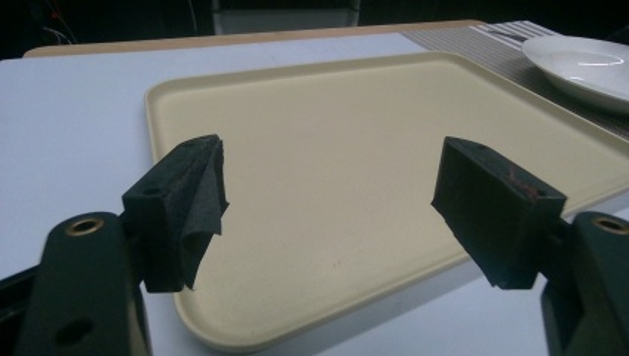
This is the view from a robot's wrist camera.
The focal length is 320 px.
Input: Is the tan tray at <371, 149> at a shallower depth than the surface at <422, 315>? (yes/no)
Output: No.
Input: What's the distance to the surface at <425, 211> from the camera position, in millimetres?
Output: Around 244 mm.
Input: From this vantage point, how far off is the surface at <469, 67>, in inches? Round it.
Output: Around 17 in.
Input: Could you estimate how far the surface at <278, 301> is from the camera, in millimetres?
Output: Around 186 mm.
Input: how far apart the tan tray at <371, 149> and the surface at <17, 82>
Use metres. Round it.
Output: Around 0.35 m.
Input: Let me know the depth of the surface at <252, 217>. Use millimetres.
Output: Around 228 mm.
